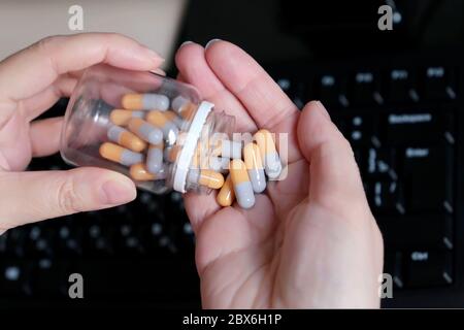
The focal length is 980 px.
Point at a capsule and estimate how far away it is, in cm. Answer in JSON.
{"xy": [255, 167], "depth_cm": 40.0}
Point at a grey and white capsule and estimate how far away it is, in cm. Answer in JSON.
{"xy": [145, 101], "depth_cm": 40.1}
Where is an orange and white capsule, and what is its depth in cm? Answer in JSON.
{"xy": [268, 153], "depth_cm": 39.9}
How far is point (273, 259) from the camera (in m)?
0.376
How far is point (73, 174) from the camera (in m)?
0.373
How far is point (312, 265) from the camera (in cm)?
35.4
